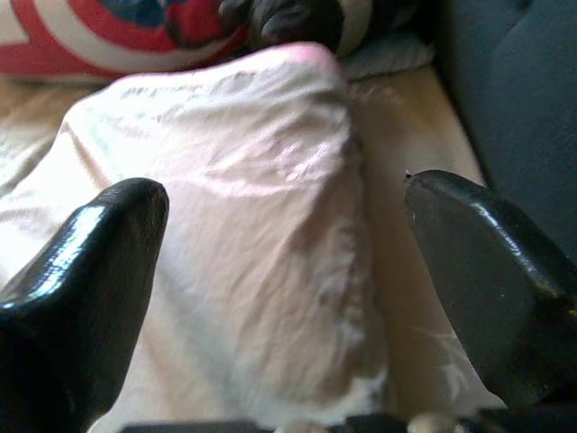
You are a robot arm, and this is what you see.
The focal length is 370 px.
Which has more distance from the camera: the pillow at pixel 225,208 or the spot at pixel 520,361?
The pillow at pixel 225,208
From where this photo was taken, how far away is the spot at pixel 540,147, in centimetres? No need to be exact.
31 cm
